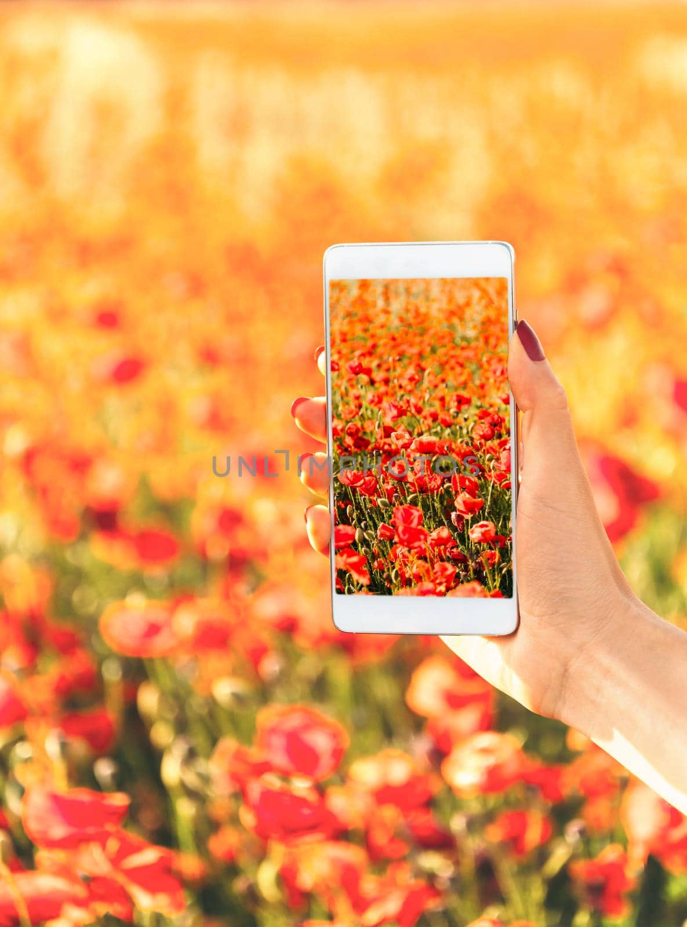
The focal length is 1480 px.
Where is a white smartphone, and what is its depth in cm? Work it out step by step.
Location: (422, 438)
Edge pixels: (416, 244), (428, 633)
Apparent size = sqrt((428 - 416)^2 + (633 - 244)^2) = 389 px
Actual size: about 14.9 cm
Distance from the camera = focal length * actual size / apparent size = 1480 * 14.9 / 389 = 56.7 cm
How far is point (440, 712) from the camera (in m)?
0.648
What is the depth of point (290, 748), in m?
0.592
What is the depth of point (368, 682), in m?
0.741
